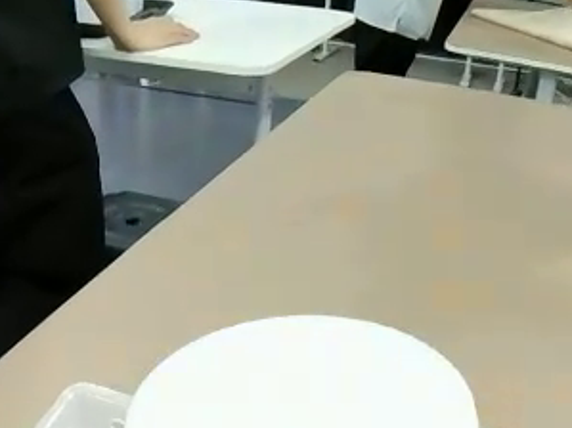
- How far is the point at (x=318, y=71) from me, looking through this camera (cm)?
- 435.6 cm
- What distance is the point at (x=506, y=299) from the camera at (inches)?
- 19.4 in
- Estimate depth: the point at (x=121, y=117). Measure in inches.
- 141.3 in
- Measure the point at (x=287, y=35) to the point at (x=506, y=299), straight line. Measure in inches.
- 36.7 in
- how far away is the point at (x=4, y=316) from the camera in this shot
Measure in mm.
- 1150 mm
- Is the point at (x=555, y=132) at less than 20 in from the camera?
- No
